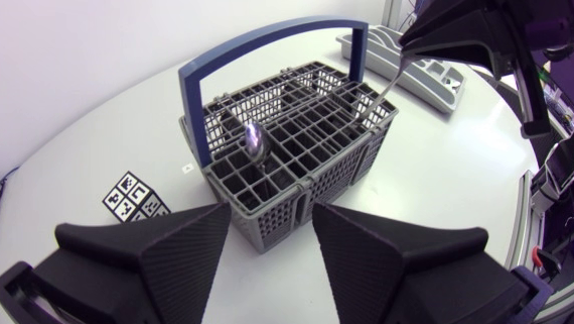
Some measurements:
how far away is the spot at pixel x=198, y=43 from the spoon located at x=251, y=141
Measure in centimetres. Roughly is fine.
57 cm
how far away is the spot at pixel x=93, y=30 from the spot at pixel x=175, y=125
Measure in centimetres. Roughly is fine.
35 cm
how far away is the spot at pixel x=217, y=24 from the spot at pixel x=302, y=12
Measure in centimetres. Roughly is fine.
38 cm
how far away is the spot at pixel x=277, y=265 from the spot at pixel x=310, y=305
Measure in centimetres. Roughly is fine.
6 cm
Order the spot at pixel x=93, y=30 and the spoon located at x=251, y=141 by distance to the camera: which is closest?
the spoon located at x=251, y=141
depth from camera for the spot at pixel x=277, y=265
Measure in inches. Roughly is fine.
10 in
